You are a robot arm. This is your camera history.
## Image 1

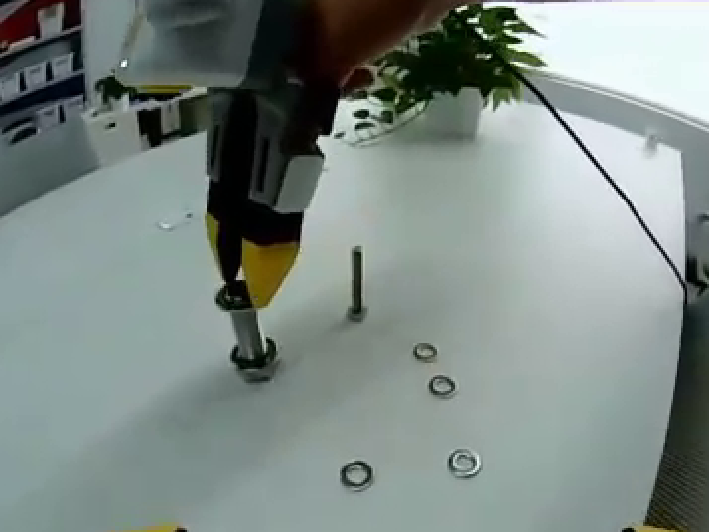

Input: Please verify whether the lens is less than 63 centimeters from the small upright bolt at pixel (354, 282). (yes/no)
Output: Yes.
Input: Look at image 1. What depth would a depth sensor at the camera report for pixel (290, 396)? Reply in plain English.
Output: Measured from the camera, pixel (290, 396) is 26.5 centimeters away.
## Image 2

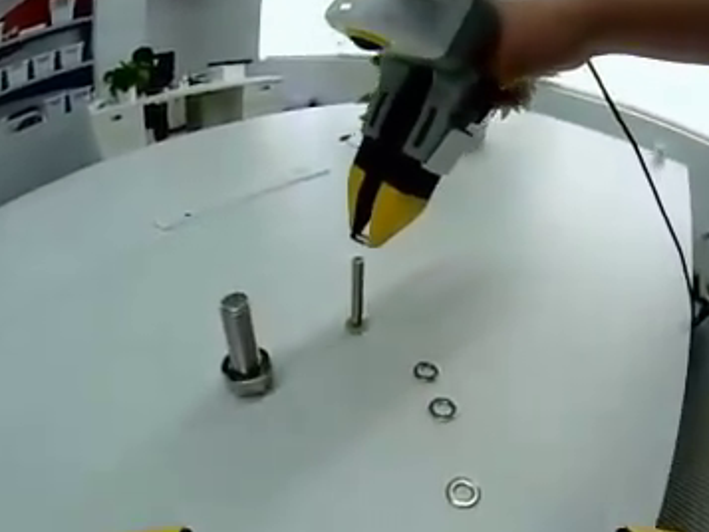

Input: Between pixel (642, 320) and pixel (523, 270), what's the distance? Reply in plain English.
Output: Pixel (523, 270) lies at a distance from pixel (642, 320) of about 14.0 centimeters.
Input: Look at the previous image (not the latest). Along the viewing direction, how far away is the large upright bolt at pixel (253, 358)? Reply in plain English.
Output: The picture puts the large upright bolt at pixel (253, 358) at a depth of 27.3 centimeters.
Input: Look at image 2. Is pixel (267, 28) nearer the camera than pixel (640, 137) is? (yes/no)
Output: No.
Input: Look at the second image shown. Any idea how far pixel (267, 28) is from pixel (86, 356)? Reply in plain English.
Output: Taking depth into account, pixel (267, 28) and pixel (86, 356) are 391.2 centimeters apart.
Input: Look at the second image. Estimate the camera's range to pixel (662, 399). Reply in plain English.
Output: The distance from the camera to pixel (662, 399) is 25.8 centimeters.
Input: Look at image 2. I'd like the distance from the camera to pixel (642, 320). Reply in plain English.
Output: Measured from the camera, pixel (642, 320) is 35.7 centimeters away.
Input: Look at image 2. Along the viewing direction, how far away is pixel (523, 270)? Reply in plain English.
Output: Pixel (523, 270) lies at roughly 42.2 centimeters from the camera.
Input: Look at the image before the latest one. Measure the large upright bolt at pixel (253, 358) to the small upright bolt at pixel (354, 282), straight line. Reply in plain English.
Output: The distance separating the large upright bolt at pixel (253, 358) and the small upright bolt at pixel (354, 282) is roughly 9.9 centimeters.
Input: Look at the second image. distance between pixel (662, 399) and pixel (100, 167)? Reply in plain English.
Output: The estimated distance from pixel (100, 167) to pixel (662, 399) is 106.0 centimeters.
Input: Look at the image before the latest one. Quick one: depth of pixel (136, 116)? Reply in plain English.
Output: In camera coordinates, pixel (136, 116) has a depth of 191.3 centimeters.
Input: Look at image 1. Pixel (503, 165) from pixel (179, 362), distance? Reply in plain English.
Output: Pixel (179, 362) lies at a distance from pixel (503, 165) of about 68.7 centimeters.
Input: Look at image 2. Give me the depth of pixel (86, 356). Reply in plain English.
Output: From where the picture was taken, pixel (86, 356) is about 28.9 centimeters away.
